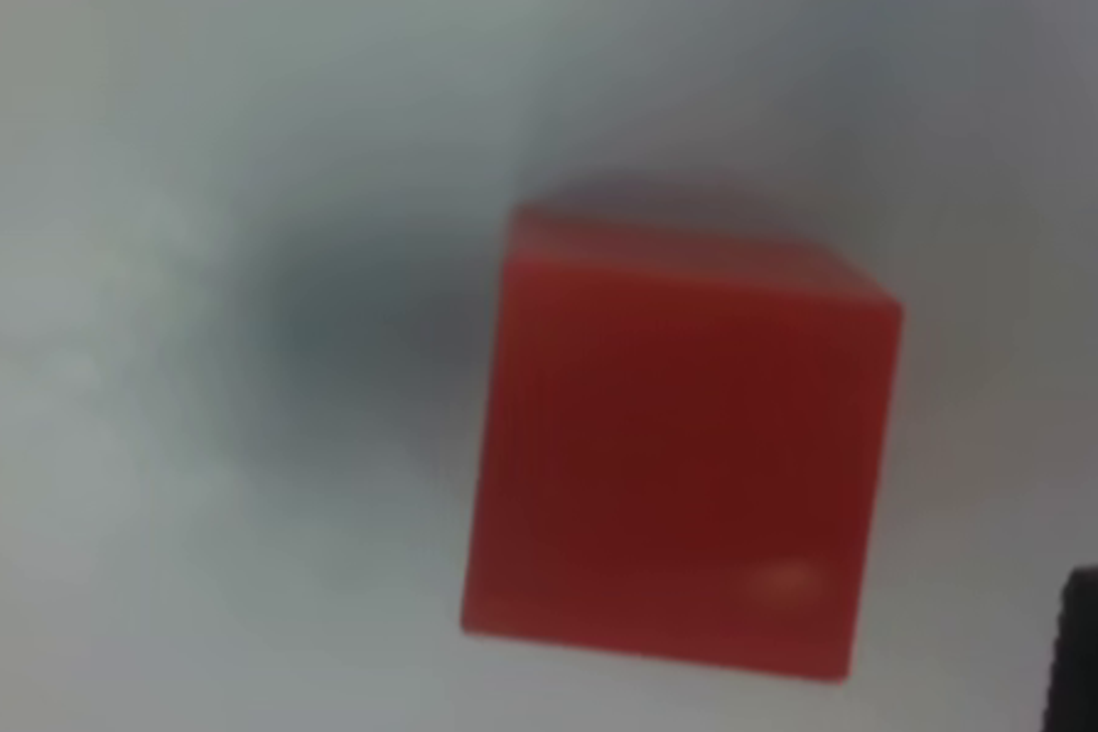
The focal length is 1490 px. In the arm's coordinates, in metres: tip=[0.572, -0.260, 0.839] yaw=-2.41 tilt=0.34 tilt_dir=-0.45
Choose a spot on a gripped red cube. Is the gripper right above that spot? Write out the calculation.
Gripped red cube: at (686, 411)
Spot straight below the gripper: (463, 567)
Offset right in the picture ≈ 0.021 m
Offset up in the picture ≈ 0.016 m
Picture right, in the arm's axes = (cos(yaw), sin(yaw)) = (cos(-2.41), sin(-2.41)) = (-0.744, -0.668)
Picture up, in the arm's axes = (-sin(yaw), cos(yaw)) = (0.668, -0.744)
Move = offset right · picture right + offset up · picture up = 0.021 · (-0.744, -0.668) + 0.016 · (0.668, -0.744) = (-0.005, -0.026) m
New position = tip + move = (0.572, -0.260) + (-0.005, -0.026) = (0.567, -0.286) m
Distance to move = √((-0.005)² + (-0.026)²) = 0.026 m
Lined up (within 0.02 m)? 0.026 ≥ 0.02, so no
